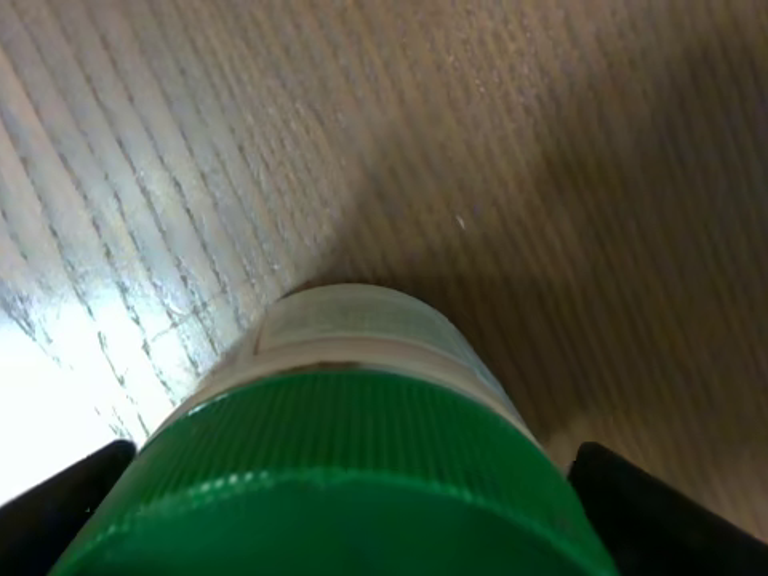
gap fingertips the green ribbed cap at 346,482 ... 0.043 metres
